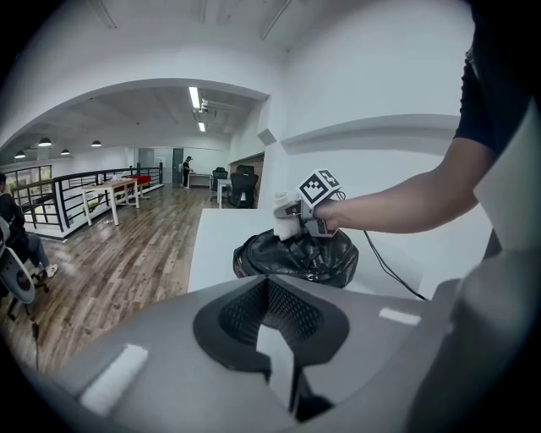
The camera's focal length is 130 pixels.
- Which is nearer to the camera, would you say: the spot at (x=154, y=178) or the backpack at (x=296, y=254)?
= backpack at (x=296, y=254)
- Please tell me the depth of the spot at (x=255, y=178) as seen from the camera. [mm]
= 2377
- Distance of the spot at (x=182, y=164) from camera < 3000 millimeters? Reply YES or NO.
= NO
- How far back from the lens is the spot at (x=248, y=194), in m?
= 2.460
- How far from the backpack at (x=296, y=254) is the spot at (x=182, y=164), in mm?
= 6313
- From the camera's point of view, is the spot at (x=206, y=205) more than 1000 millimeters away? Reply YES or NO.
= YES
